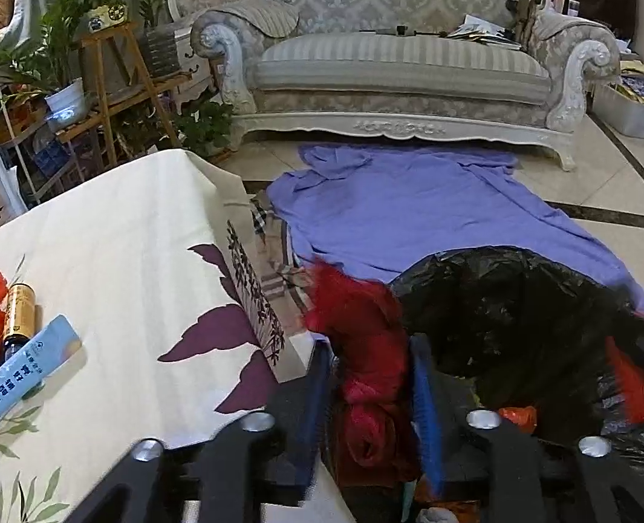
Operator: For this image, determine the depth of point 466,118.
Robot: 138cm
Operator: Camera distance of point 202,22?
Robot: 135cm
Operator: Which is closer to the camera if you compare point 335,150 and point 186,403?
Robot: point 186,403
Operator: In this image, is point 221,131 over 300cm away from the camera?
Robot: no
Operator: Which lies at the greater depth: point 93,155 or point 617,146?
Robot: point 617,146
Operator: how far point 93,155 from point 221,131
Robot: 59cm
